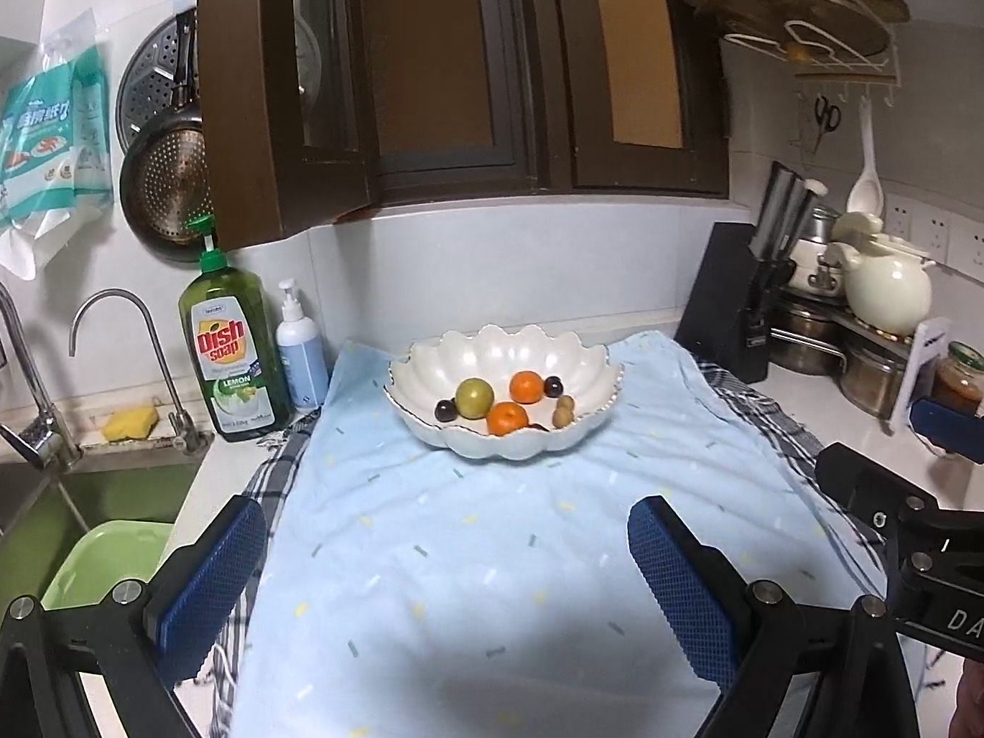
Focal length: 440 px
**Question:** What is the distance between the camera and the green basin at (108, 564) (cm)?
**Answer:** 52.7 cm

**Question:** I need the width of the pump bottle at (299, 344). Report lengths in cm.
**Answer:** 5.9 cm

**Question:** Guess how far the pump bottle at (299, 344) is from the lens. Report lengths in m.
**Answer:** 0.553 m

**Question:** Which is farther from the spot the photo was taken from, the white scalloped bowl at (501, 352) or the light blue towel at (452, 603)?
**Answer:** The white scalloped bowl

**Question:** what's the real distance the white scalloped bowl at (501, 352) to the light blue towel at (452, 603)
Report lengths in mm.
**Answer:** 397 mm

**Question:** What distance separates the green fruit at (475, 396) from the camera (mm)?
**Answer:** 523 mm

